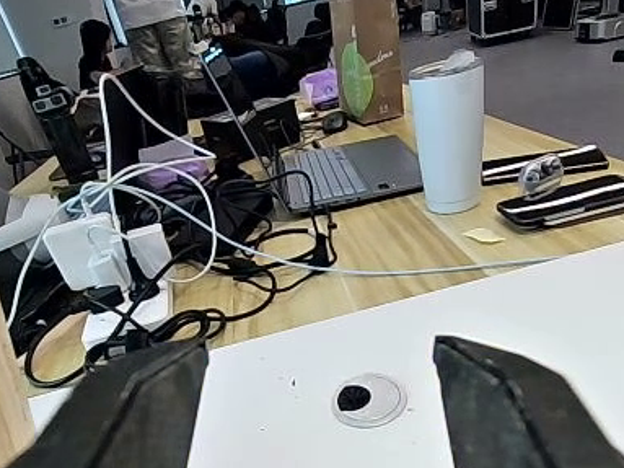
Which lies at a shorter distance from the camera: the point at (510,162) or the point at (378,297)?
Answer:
The point at (378,297)
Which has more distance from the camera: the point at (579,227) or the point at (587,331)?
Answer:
The point at (579,227)
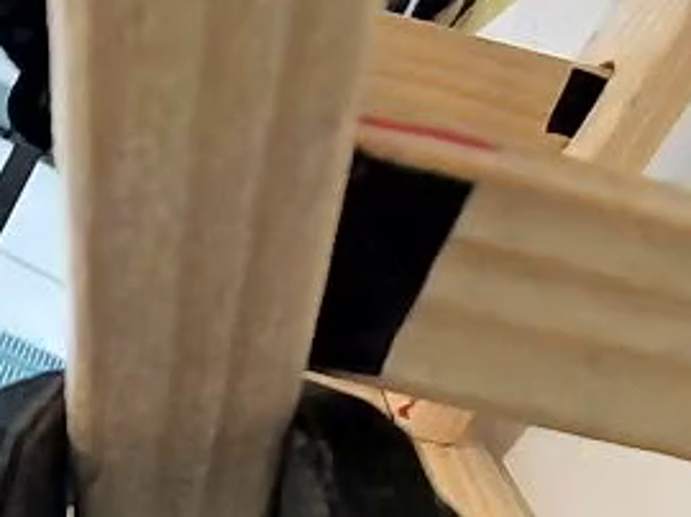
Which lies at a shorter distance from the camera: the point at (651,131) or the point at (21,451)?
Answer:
The point at (21,451)
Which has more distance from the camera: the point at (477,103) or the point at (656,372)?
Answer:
The point at (477,103)
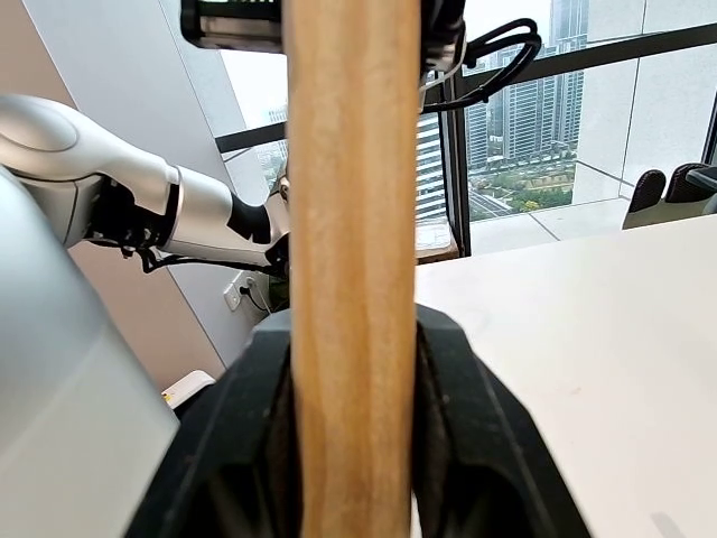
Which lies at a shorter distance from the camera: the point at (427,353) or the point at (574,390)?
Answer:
The point at (427,353)
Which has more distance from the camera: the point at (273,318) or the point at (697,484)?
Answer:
The point at (697,484)
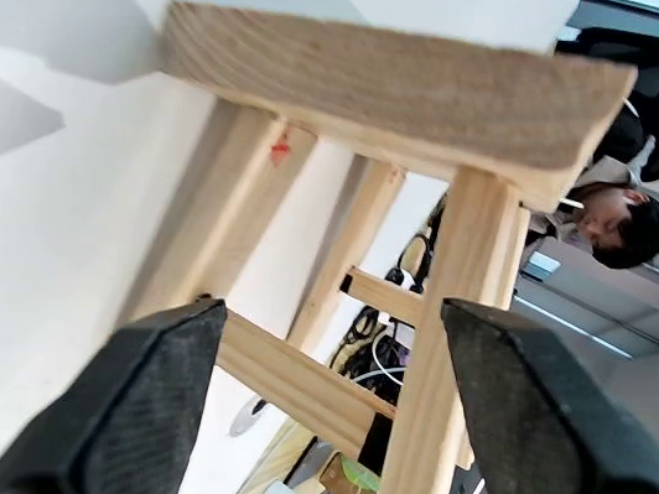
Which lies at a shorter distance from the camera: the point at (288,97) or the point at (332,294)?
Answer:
The point at (288,97)
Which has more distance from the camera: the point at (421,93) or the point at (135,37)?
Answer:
The point at (135,37)
